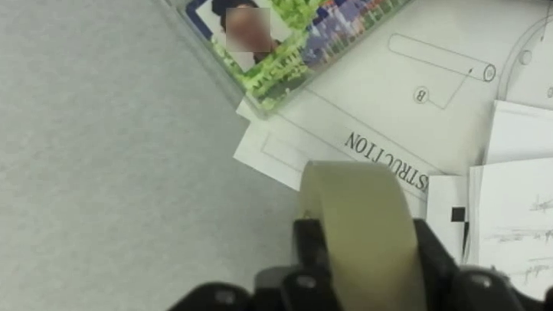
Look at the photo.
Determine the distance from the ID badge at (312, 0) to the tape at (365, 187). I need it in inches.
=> My estimate is 3.4 in.
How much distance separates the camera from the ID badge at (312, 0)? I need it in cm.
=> The camera is 22.7 cm from the ID badge at (312, 0).
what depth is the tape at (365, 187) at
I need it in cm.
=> Around 17.9 cm.
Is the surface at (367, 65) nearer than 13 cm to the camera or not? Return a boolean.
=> False
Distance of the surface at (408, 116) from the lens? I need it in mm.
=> About 257 mm from the camera.
